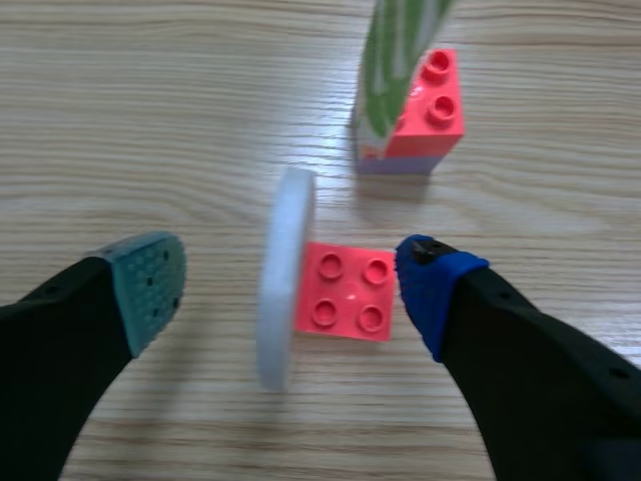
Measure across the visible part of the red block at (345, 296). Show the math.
Real size ~ 3.2 cm
Edge pixels: (341, 335), (352, 248)
Apparent size = sqrt((352 - 341)**2 + (335 - 248)**2) = 88 px
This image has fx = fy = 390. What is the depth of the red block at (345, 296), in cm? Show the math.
Depth = focal length * real size / apparent size = 390 * 3.2 / 88 = 14.2 cm
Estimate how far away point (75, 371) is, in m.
0.089
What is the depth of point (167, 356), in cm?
15.5
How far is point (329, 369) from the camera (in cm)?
15.6
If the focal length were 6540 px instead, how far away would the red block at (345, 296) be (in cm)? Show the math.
Depth = focal length * real size / apparent size = 6540 * 3.2 / 88 = 237.8 cm
